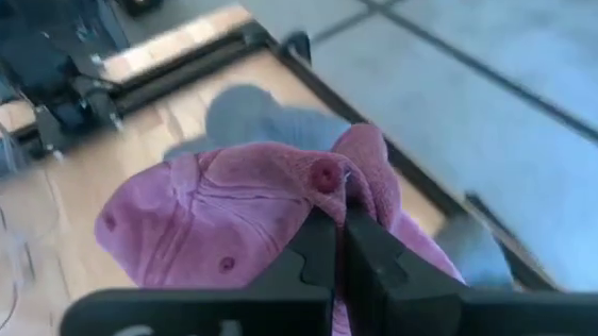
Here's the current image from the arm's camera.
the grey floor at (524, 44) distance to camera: 77 inches
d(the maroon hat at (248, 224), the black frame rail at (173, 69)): 24 inches
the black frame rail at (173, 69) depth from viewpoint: 26 inches
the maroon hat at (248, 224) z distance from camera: 5 inches
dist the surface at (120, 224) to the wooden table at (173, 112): 21 inches
